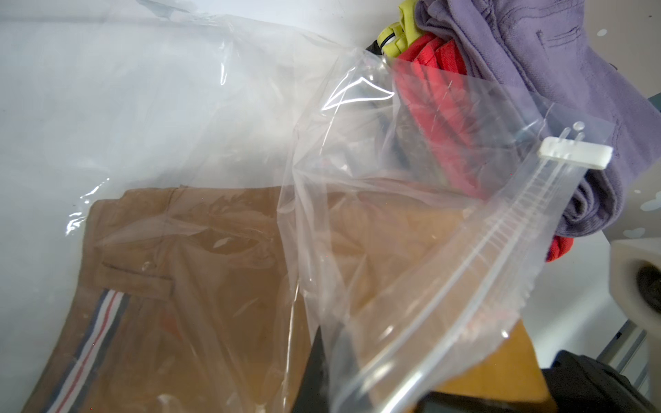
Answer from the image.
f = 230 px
The spot at [332, 358] and the spot at [521, 13]: which of them is farther from the lens? Reply in plain English.
Answer: the spot at [521, 13]
What's the camera's distance to the spot at [534, 81]? Reply in plain English.
Answer: It's roughly 189 millimeters from the lens.
What distance is the spot at [551, 85] from the camera at? Reply in plain English.
Answer: The depth is 188 millimeters.
